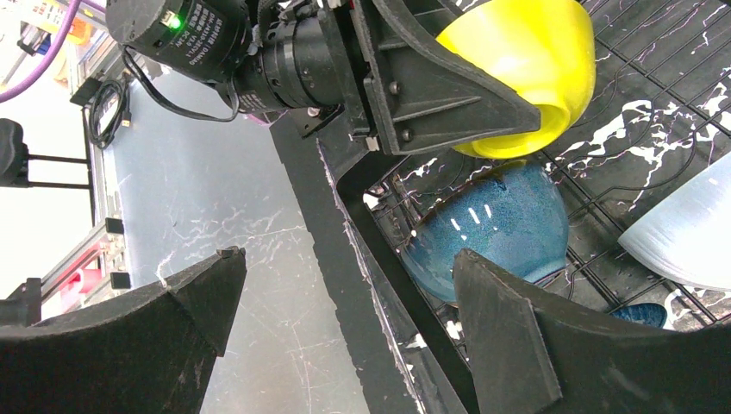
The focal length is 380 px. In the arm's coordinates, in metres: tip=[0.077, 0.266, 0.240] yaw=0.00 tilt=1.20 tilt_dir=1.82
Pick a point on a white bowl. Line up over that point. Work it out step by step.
White bowl: pixel (676, 241)
Where the gripper would land: (440, 273)
Error right in the picture ≈ 0.123 m
Error up in the picture ≈ 0.012 m
Picture right, in the arm's axes = (cos(yaw), sin(yaw)) = (cos(0.00), sin(0.00)) = (1.000, 0.000)
Picture up, in the arm's axes = (-sin(yaw), cos(yaw)) = (0.000, 1.000)
Move = error right × picture right + error up × picture up = 0.123 × (1.000, 0.000) + 0.012 × (0.000, 1.000) = (0.123, 0.012) m
Goal = tip + move = (0.077, 0.266) + (0.123, 0.012) = (0.200, 0.278) m
Length of the move = √(0.123² + 0.012²) = 0.124 m
Lined up before the move (within 0.02 m)? 0.124 ≥ 0.02, so no
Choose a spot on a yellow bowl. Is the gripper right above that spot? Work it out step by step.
Yellow bowl: pixel (524, 39)
Where the gripper would land: (440, 273)
Error right in the picture ≈ 0.069 m
Error up in the picture ≈ 0.115 m
Picture right, in the arm's axes = (cos(yaw), sin(yaw)) = (cos(0.00), sin(0.00)) = (1.000, 0.000)
Picture up, in the arm's axes = (-sin(yaw), cos(yaw)) = (0.000, 1.000)
Move = error right × picture right + error up × picture up = 0.069 × (1.000, 0.000) + 0.115 × (0.000, 1.000) = (0.069, 0.115) m
Goal = tip + move = (0.077, 0.266) + (0.069, 0.115) = (0.146, 0.381) m
Length of the move = √(0.069² + 0.115²) = 0.134 m
Lined up (within 0.02 m)? 0.134 ≥ 0.02, so no
